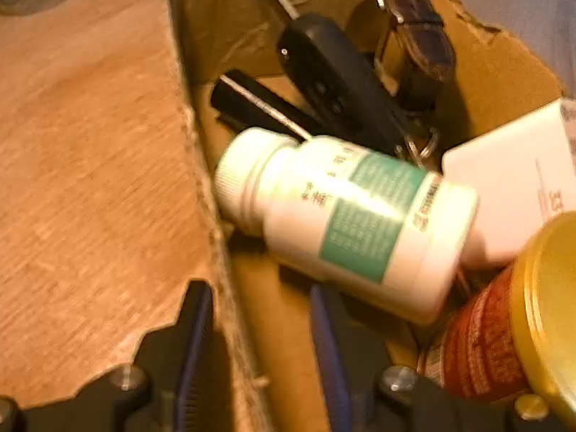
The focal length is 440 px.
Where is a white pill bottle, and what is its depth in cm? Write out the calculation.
Position in the image: (350, 216)
Endpoints: (312, 277), (367, 149)
Span in the image = √((367 − 312)² + (277 − 149)²) = 139 px
True span ≈ 4.0 cm
Distance = focal length × true span ÷ span in the image = 440 × 4.0 ÷ 139 = 12.7 cm
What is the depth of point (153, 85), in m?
0.211
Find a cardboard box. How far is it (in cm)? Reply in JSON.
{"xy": [501, 80], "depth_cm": 15.1}
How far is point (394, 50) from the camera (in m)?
0.153
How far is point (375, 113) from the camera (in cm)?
15.0
